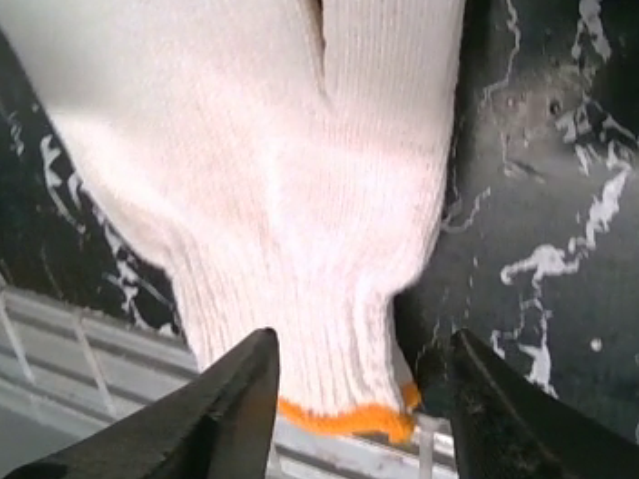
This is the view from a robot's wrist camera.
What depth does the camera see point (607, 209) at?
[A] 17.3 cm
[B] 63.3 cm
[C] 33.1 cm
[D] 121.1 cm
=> A
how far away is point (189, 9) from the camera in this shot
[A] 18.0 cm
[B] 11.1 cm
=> A
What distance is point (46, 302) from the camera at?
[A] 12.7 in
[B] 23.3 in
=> A
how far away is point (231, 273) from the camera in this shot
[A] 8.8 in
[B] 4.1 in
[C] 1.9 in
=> A
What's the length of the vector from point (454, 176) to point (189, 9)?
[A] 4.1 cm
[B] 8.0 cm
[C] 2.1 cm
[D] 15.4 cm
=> B
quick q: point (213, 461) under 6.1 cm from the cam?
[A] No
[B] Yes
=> A
